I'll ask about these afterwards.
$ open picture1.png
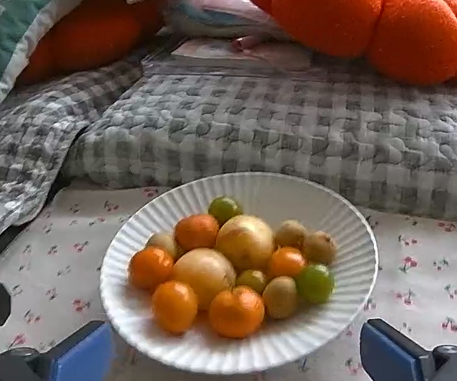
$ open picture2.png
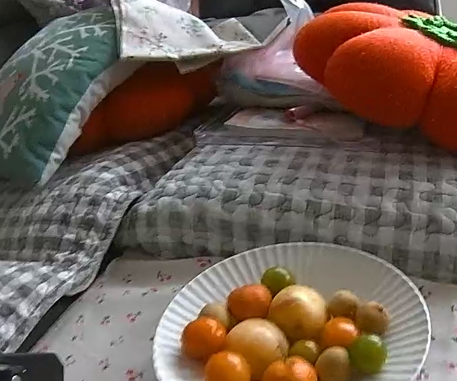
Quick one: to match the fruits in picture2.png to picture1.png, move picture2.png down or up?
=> up
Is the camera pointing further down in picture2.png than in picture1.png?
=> no
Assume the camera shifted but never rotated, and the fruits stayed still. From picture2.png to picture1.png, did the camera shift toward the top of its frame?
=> no
